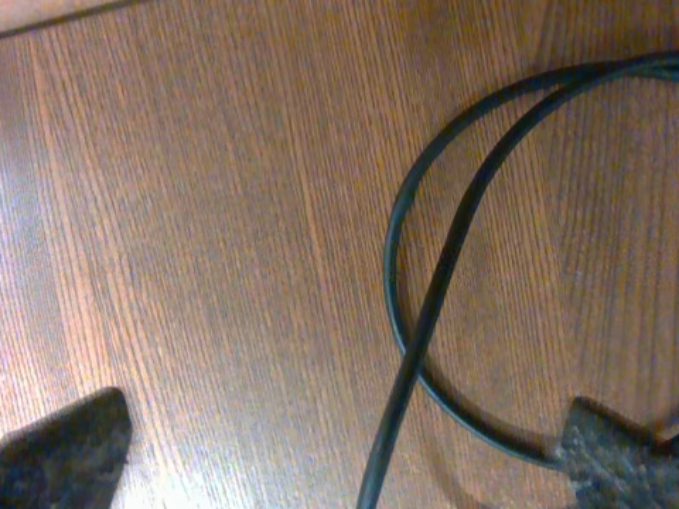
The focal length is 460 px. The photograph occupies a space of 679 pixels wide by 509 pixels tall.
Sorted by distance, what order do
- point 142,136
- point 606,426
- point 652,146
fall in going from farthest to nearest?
point 142,136 > point 652,146 > point 606,426

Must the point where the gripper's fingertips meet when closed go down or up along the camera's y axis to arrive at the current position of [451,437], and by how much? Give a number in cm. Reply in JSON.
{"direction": "down", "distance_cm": 4.7}

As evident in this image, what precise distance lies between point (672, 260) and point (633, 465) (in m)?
0.14

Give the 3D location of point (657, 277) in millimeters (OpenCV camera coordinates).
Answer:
(132, 10, 184)

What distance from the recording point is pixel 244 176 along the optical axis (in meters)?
0.20

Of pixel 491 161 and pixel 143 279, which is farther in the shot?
pixel 143 279

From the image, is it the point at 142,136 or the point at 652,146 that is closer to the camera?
the point at 652,146

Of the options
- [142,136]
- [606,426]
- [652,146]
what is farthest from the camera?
[142,136]

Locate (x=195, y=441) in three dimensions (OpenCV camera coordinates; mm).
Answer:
(-66, 87, 215)

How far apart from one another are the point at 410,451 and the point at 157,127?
182mm

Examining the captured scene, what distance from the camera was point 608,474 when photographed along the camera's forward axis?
0.260 ft

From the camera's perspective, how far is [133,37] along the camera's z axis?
0.20m

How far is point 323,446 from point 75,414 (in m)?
0.15

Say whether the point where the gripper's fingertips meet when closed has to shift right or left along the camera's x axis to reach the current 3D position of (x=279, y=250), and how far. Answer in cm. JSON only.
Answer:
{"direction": "left", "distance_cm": 2.9}

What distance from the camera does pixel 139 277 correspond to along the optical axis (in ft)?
0.69

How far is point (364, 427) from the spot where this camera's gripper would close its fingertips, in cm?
11.8

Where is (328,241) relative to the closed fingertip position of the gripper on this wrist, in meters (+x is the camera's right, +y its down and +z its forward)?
(-0.007, -0.040, 0.104)

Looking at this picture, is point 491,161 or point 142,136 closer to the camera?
point 491,161

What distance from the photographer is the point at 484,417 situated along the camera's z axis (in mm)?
198

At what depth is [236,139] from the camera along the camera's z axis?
200 millimetres

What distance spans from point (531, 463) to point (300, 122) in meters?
0.18

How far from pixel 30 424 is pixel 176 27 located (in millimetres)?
197

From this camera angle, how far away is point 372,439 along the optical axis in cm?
20.4

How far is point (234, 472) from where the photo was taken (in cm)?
21.4

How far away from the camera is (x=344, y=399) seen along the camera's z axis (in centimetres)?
20.4

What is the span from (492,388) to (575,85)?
12.9 centimetres

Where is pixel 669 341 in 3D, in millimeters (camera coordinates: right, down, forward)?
(138, 36, 186)
